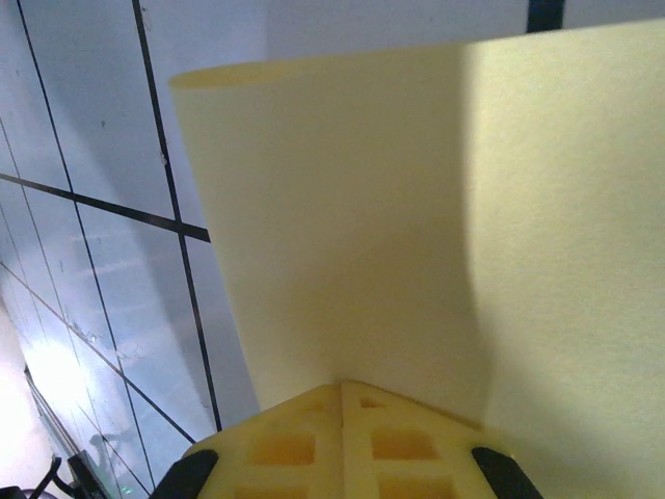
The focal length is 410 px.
Straight-line distance, the paper at [416, 229] to the spot at pixel [253, 141]? Tell me briefly. -> Straight-line distance, the paper at [416, 229] to the spot at pixel [253, 141]: 3.7 cm.
Could you check if the paper at [416, 229] is closer to the camera than 10 cm? Reply YES or NO. -> YES.
What depth does the camera see the spot at pixel [164, 232] at? Tell me briefly. -> In camera coordinates, the spot at pixel [164, 232] has a depth of 13.4 cm.
